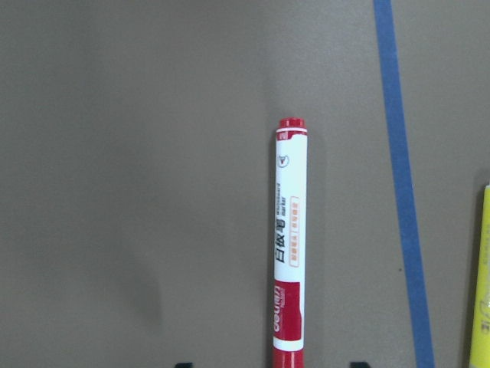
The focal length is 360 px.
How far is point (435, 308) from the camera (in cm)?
18.3
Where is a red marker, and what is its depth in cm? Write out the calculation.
Location: (292, 138)
Opposite edges: (274, 242), (305, 242)
Apparent span = 305 - 274 = 31 px
Physical span ≈ 1.4 cm
Depth = focal length * physical span / apparent span = 360 * 1.4 / 31 = 16.3 cm
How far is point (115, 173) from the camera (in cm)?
18.0
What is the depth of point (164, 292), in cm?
17.9
